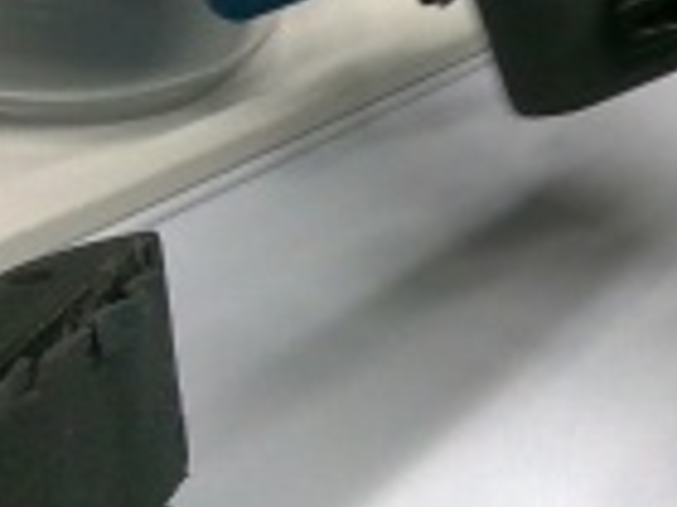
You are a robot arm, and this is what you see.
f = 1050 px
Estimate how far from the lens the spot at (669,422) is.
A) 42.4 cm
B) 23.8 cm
B) 23.8 cm
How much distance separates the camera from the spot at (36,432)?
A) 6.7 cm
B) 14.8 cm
A) 6.7 cm
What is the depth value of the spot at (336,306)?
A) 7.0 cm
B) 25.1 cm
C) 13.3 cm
B) 25.1 cm
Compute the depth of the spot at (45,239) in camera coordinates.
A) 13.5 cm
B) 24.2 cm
B) 24.2 cm
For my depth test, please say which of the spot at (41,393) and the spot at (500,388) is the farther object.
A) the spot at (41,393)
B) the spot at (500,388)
B) the spot at (500,388)
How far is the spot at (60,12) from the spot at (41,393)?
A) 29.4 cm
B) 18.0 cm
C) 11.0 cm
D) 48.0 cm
B) 18.0 cm
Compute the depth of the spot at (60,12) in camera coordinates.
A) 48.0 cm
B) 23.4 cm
B) 23.4 cm
